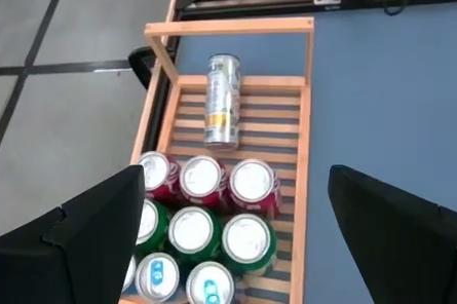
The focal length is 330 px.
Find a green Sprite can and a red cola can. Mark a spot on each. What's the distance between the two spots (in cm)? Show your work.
Green Sprite can: at (195, 228), depth ≈ 39.4 cm
Red cola can: at (255, 179), depth ≈ 40.7 cm
Offset in the image plane ≈ 9.2 cm
Depth offset = 40.7 - 39.4 = 1.3 cm
Distance = sqrt(offset in the image plane^2 + depth offset^2) = sqrt(9.2^2 + 1.3^2) = 9.3 cm
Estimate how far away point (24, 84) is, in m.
1.90
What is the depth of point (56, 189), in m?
1.54
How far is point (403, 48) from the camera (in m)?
0.59
